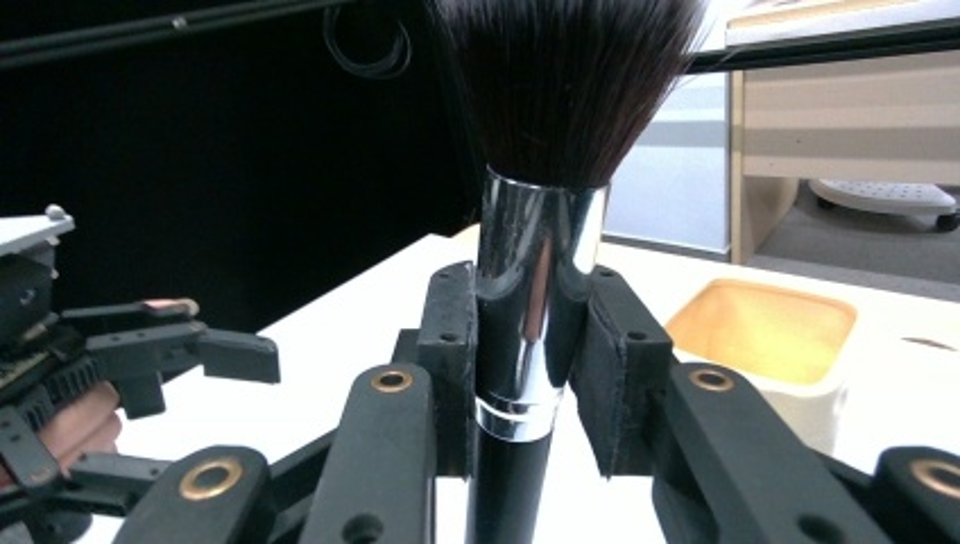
the brush seen at [571, 64] range from camera (inches): 2.5
breadth of the chrome ferrule seen at [542, 223] (inches): 0.8
the chrome ferrule seen at [542, 223] depth value (inches): 3.0
